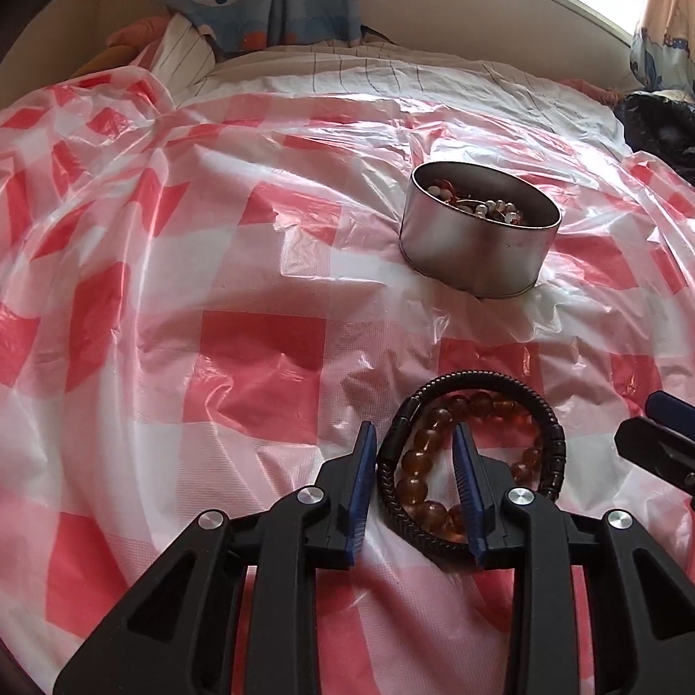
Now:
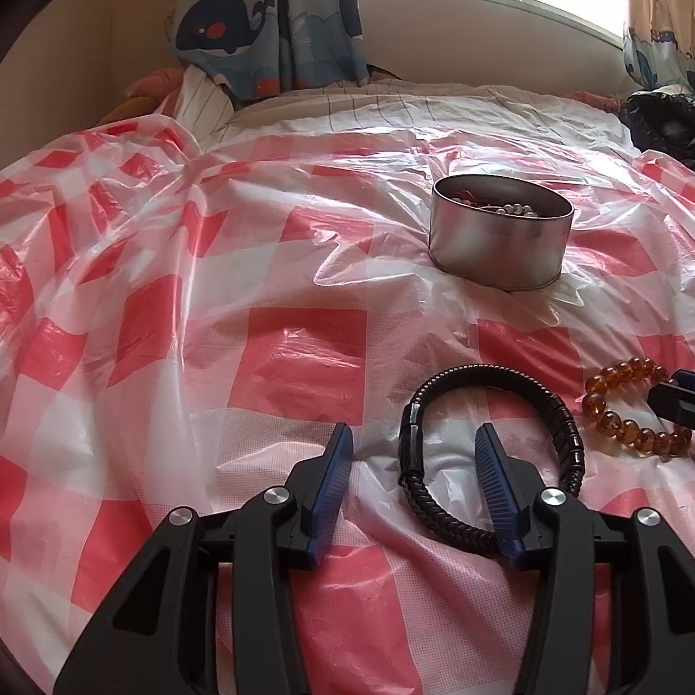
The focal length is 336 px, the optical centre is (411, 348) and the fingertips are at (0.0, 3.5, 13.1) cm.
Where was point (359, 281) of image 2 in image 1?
[322, 278]
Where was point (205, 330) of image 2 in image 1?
[156, 329]
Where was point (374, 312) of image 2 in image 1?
[334, 320]
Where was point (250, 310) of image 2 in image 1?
[202, 312]
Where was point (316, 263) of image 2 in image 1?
[276, 252]
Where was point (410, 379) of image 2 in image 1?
[365, 400]
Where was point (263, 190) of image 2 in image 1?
[229, 160]
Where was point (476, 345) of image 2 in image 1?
[436, 366]
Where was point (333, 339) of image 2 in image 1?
[289, 349]
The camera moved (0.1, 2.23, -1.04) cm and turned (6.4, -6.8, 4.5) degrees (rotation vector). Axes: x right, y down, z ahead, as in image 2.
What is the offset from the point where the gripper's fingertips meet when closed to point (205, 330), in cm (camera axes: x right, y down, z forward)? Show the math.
Same point in image 1: (156, 329)
Lens distortion: significant, but it mostly cancels in the depth
With the camera's turn undone = (156, 329) rotated by (-6.4, 6.8, -4.5) degrees = (214, 384)
Disparity in y = 384 - 330 = 54 px
Pixels from centre = 384 - 348 = 36 px
Depth = (focal length × move down - pixels from centre × move ahead) / disparity = (336 × 2.23 - 36 × (-1.04)) / 54 = (749.28 - (-37.44)) / 54 = 786.72 / 54 = 14.6 cm
Right of the camera ≈ -10.3 cm
Down from the camera ≈ -0.9 cm
From the fingertips = (right, down, depth) - fingertips = (-10.3, -0.9, 14.6) - (0.0, 3.5, 13.1) = (-10.3, -4.4, 1.5) cm
Between the fingers? no
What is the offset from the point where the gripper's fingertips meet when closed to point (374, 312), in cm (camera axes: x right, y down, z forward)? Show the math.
Same point in image 1: (334, 320)
Lens distortion: small
With the camera's turn undone = (334, 320) rotated by (-6.4, 6.8, -4.5) degrees = (375, 362)
Disparity in y = 362 - 312 = 50 px
Pixels from centre = 362 - 348 = 14 px
Depth = (focal length × move down - pixels from centre × move ahead) / disparity = (336 × 2.23 - 14 × (-1.04)) / 50 = (749.28 - (-14.56)) / 50 = 763.84 / 50 = 15.3 cm
Right of the camera = (x - centre x) × depth / focal length = (374 - 411) × 15.3 / 336 = -1.7 cm
Down from the camera = (y - centre y) × depth / focal length = (312 - 348) × 15.3 / 336 = -1.6 cm
From the fingertips = (right, down, depth) - fingertips = (-1.7, -1.6, 15.3) - (0.0, 3.5, 13.1) = (-1.7, -5.1, 2.2) cm
Between the fingers? no
